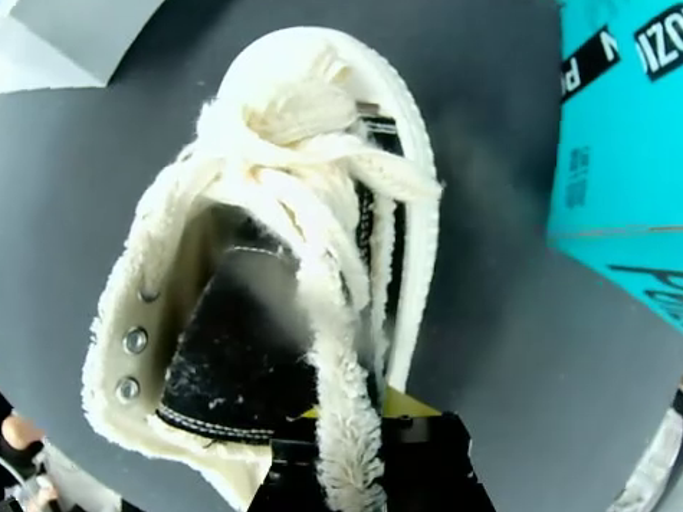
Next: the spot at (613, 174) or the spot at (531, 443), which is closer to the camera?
the spot at (613, 174)
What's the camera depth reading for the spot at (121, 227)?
0.178m
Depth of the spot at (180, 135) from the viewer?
0.178m
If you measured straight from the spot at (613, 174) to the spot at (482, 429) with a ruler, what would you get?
0.206m
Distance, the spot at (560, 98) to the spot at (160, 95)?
0.321m
